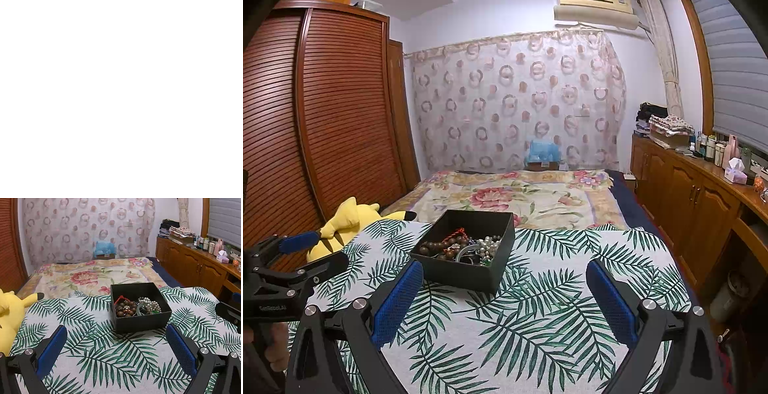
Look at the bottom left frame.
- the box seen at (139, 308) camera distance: 0.3m.
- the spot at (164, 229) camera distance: 1.9m.
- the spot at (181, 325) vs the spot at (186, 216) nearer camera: The spot at (181, 325).
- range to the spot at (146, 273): 1.2m.
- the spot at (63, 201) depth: 1.4m.
